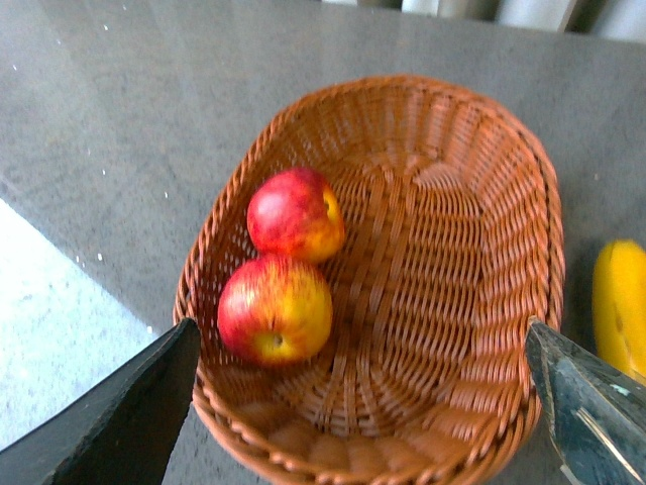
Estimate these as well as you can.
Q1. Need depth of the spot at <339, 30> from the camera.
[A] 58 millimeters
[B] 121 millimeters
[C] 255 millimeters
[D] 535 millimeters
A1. D

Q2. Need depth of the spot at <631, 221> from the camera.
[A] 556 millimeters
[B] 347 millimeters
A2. B

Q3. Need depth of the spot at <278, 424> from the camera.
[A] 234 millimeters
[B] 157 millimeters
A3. A

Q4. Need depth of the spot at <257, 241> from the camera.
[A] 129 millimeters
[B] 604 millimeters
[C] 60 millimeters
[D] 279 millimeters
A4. D

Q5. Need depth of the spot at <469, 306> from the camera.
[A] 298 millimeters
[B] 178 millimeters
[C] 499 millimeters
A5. A

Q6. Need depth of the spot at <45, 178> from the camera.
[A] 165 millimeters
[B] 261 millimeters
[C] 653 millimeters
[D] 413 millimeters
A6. D

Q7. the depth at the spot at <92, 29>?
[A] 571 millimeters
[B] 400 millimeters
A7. A

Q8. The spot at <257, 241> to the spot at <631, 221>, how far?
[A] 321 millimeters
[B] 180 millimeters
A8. A

